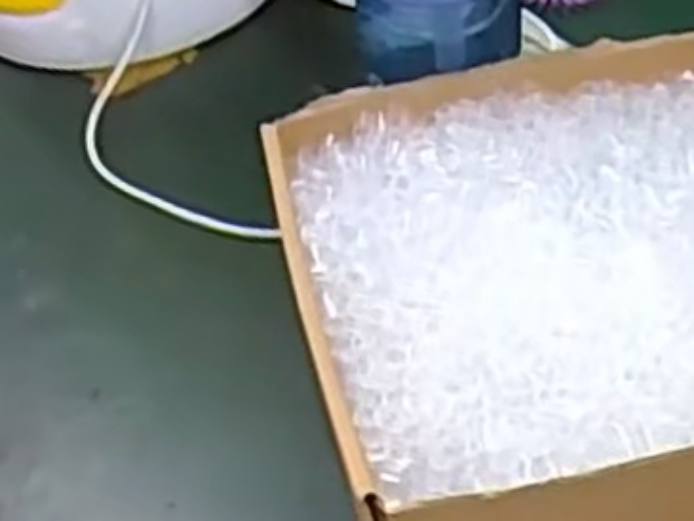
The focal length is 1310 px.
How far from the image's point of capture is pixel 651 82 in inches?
21.52

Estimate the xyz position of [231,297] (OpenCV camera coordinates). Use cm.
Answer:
(-4.8, 1.5, 56.0)

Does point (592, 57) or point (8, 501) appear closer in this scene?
point (8, 501)

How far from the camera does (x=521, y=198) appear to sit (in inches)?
19.72

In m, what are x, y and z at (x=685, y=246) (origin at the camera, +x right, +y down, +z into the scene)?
(0.126, -0.005, 0.478)

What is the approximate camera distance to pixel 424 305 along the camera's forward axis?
1.541 feet

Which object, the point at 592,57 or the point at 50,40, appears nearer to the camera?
the point at 592,57

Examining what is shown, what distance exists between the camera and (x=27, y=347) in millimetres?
557

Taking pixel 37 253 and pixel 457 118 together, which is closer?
pixel 457 118

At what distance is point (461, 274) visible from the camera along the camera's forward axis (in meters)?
0.47

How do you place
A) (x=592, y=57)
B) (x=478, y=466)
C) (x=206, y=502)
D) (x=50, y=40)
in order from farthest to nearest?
(x=50, y=40) → (x=592, y=57) → (x=206, y=502) → (x=478, y=466)

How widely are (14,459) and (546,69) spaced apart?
10.50 inches

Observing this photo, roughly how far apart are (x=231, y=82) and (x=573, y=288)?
0.850ft

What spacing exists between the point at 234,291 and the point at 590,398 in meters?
0.18

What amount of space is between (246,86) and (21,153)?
11.1cm

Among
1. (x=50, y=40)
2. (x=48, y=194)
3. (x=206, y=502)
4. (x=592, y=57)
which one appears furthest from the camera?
(x=50, y=40)

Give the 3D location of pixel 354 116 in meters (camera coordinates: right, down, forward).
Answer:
(0.003, -0.060, 0.543)

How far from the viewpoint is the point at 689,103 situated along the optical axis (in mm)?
532

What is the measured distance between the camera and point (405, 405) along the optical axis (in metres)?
0.44

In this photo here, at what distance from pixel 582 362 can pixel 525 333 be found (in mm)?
23

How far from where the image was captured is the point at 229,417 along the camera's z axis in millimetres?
519

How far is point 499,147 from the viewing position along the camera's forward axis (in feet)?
1.71

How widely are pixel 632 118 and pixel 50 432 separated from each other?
0.26 m
